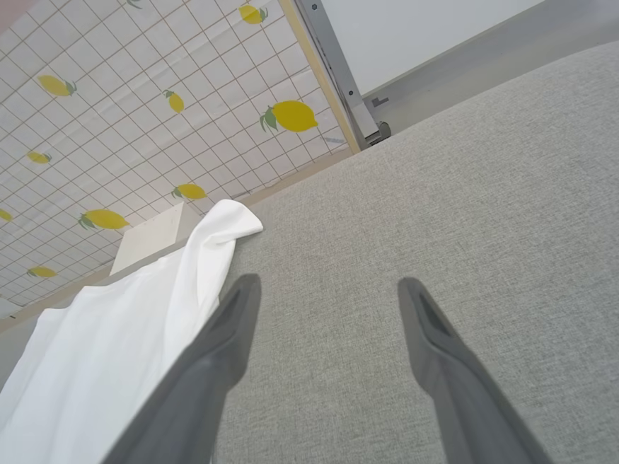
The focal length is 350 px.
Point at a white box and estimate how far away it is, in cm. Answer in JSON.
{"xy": [151, 237], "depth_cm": 87.0}
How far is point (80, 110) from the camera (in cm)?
69.9
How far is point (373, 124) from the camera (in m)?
0.832
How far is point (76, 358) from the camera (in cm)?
33.2
